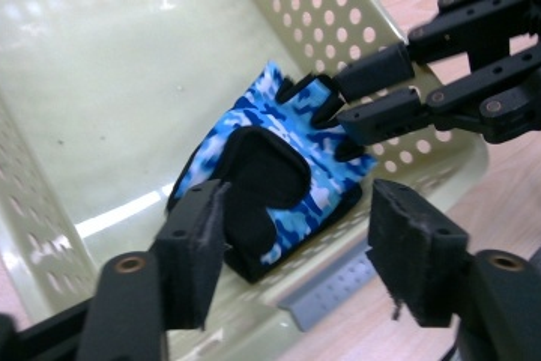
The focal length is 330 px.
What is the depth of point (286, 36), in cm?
25.9
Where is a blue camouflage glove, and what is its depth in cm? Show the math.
Pixel: (275, 149)
Edges: (221, 118), (331, 221)
Size in the image = sqrt((331 - 221)**2 + (221 - 118)**2) = 151 px
Actual size ~ 9.0 cm
Distance = focal length * actual size / size in the image = 330 * 9.0 / 151 = 19.7 cm
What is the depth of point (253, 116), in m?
0.198
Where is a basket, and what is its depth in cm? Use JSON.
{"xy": [98, 83], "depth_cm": 20.6}
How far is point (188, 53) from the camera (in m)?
0.234
